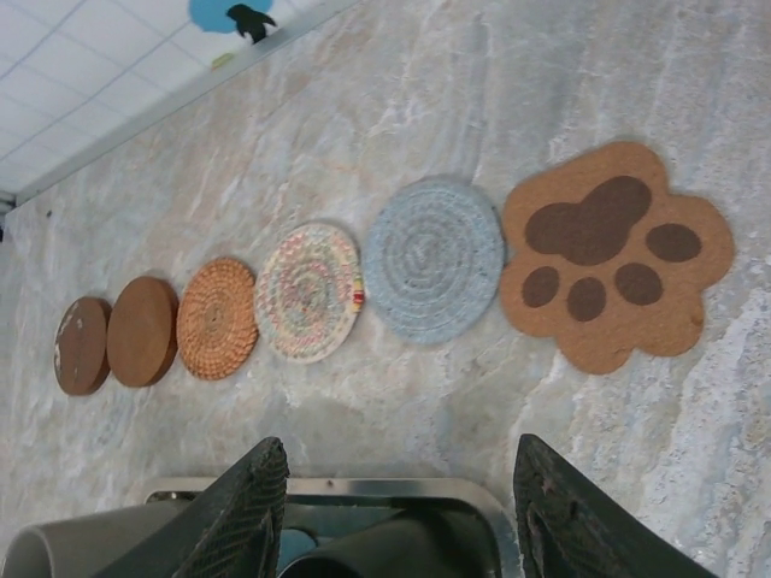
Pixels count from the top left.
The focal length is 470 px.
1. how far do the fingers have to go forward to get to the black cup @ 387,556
69 millimetres
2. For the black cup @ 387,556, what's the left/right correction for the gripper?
4 millimetres to the left
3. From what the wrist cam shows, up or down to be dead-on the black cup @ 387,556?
Down
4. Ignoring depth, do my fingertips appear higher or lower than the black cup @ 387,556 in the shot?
Higher
